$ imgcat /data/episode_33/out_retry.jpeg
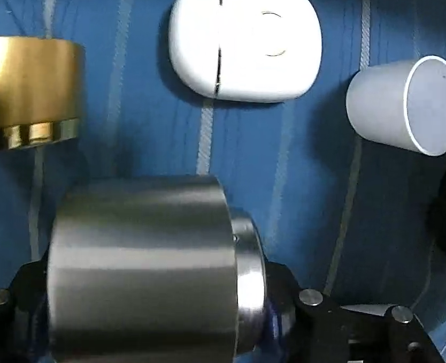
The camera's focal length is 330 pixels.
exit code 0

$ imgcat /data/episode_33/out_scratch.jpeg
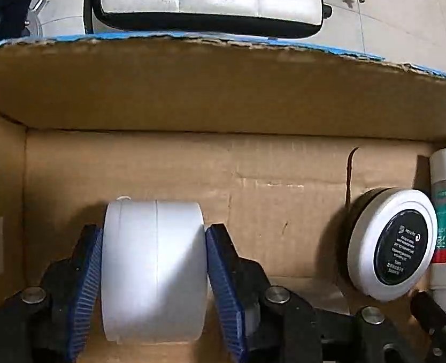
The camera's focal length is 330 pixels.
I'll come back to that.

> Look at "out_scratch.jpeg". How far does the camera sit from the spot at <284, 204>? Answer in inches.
7.7
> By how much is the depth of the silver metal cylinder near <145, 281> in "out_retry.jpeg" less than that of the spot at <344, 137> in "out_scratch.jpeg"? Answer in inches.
5.2
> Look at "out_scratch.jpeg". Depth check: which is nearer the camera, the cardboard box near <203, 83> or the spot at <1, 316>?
spot at <1, 316>
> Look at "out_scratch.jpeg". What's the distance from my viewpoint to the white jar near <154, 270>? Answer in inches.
4.5
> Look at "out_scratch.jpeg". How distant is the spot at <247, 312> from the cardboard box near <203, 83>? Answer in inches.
2.8
